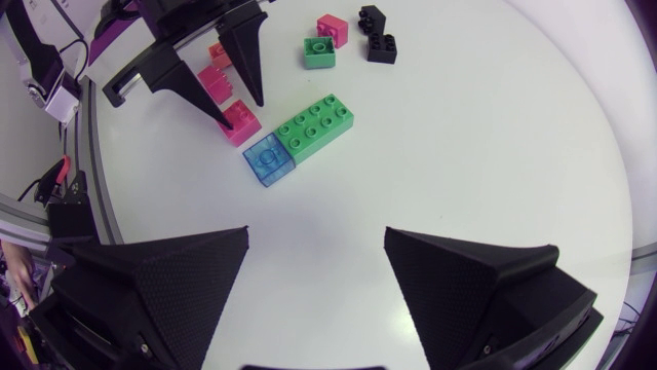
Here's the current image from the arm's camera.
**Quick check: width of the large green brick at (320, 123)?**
about 1.4 inches

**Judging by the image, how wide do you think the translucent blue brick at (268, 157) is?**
about 1.2 inches

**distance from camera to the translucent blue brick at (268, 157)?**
about 7.2 inches

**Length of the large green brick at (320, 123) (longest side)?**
about 2.4 inches

